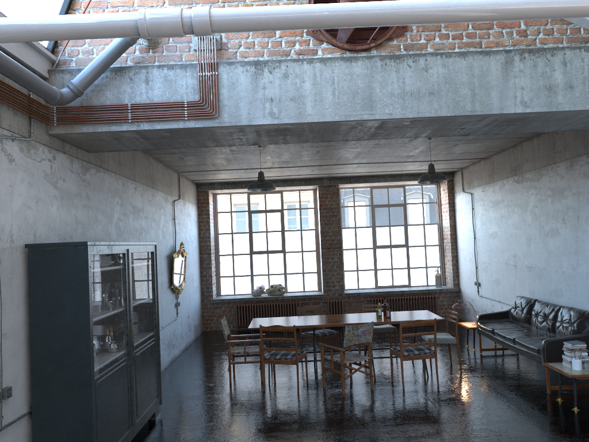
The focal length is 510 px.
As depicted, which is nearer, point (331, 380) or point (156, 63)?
point (156, 63)

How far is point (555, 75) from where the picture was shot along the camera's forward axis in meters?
5.27

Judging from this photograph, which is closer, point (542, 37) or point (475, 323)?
point (542, 37)

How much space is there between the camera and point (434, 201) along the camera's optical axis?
47.2 ft

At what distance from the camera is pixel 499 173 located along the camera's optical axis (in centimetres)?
1057

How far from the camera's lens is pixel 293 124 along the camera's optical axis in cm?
529

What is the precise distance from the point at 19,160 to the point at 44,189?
0.50 meters

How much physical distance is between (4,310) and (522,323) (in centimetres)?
795

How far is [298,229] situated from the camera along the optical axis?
14.3 meters

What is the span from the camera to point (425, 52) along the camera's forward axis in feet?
17.7

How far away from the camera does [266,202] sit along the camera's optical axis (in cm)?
1433

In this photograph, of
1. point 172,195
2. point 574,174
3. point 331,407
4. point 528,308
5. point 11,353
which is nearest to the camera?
point 11,353

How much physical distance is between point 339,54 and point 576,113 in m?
2.58

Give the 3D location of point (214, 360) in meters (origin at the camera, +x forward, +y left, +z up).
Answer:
(9.89, 1.54, -2.70)

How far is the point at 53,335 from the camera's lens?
460cm

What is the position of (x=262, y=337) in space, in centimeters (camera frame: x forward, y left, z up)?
(769, 49, -176)

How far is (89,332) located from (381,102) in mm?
3587

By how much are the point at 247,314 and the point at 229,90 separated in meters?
8.85

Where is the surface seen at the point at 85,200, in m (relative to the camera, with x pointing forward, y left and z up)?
(6.15, 2.51, 0.25)

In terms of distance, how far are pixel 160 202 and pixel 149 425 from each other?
446cm

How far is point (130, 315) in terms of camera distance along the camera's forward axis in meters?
5.76

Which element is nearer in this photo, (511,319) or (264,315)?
(511,319)

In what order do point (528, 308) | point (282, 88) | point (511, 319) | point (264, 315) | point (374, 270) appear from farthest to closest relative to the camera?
point (374, 270), point (264, 315), point (511, 319), point (528, 308), point (282, 88)
